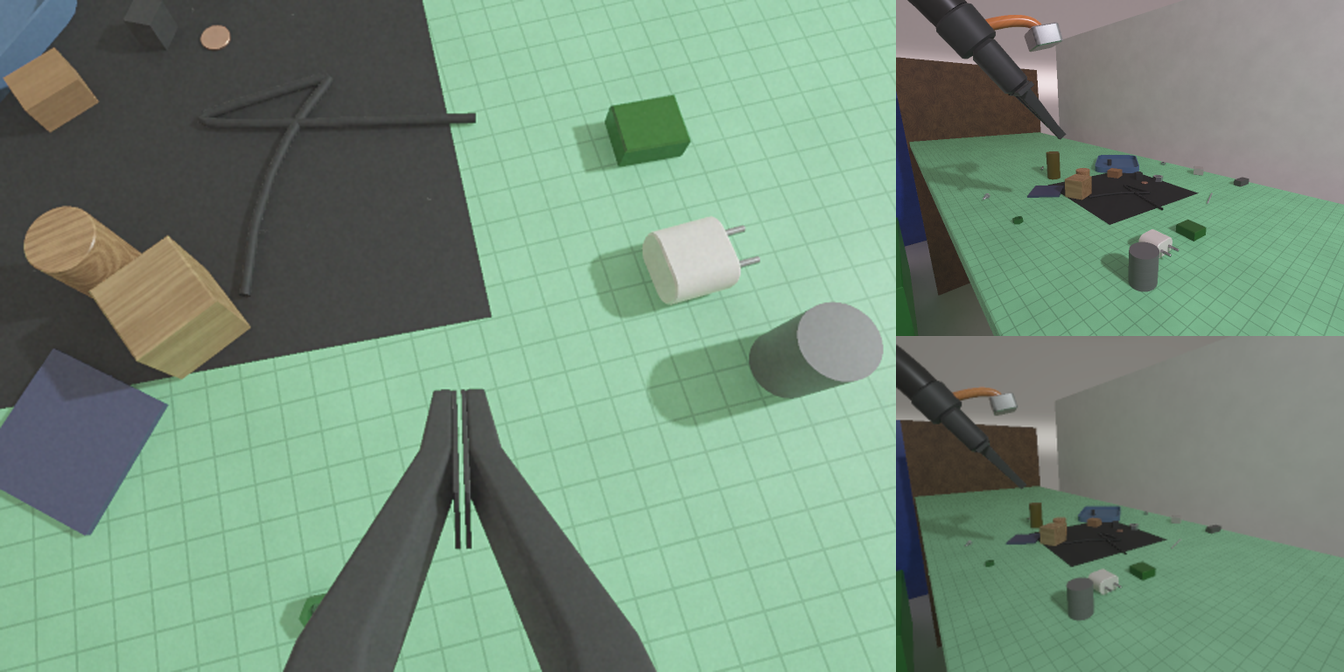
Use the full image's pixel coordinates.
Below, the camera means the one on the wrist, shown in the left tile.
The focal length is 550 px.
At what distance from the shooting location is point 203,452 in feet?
0.952

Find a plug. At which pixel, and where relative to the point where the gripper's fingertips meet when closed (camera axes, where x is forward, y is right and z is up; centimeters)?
[694,259], offset (15.8, 12.3, 5.7)

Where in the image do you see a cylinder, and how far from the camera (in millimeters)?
[816, 352], 249 millimeters

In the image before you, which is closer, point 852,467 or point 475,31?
point 852,467

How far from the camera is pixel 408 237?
12.61 inches

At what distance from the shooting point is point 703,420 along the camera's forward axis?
28.7 cm

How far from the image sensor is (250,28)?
0.366 metres

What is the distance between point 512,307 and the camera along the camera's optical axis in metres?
0.307

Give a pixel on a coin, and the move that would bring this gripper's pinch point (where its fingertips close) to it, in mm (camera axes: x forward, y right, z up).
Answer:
(216,39), offset (236, -154, 212)

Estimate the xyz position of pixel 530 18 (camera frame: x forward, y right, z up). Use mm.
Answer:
(361, 53, 207)

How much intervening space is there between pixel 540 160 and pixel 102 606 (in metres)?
0.332

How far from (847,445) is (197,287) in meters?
0.333

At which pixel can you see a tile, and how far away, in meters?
[74,440], 0.289 meters

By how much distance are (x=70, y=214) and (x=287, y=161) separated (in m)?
0.118

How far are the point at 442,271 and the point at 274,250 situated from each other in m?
0.099

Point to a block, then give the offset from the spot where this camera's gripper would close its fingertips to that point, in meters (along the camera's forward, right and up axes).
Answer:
[169,309], offset (0.138, -0.135, 0.030)

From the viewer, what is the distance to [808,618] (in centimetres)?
26.0

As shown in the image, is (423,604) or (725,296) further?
(725,296)

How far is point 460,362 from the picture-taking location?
299 mm

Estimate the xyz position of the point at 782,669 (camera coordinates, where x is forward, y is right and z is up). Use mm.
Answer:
(255, 154, -153)

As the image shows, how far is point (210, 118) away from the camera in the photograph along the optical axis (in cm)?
34.0
